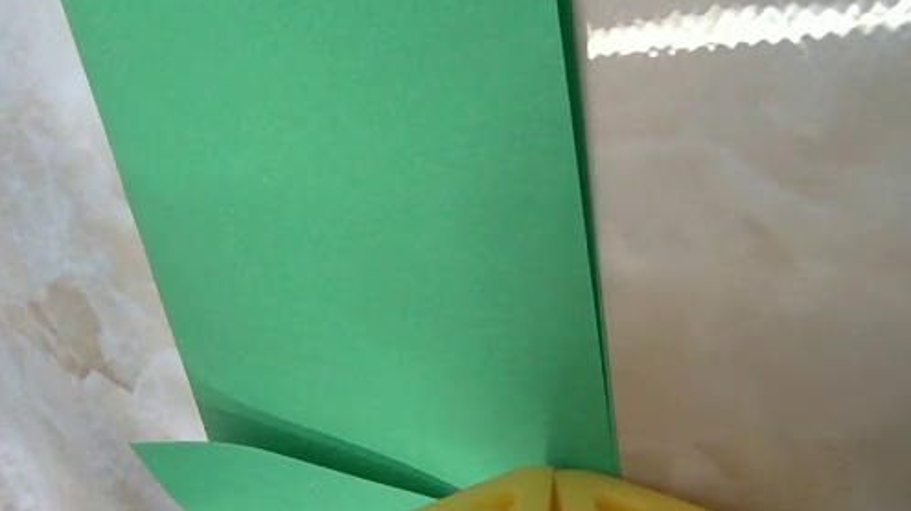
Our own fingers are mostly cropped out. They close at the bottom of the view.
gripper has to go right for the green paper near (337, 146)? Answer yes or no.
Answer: No.
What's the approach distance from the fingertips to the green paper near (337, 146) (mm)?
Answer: Approximately 21 mm.
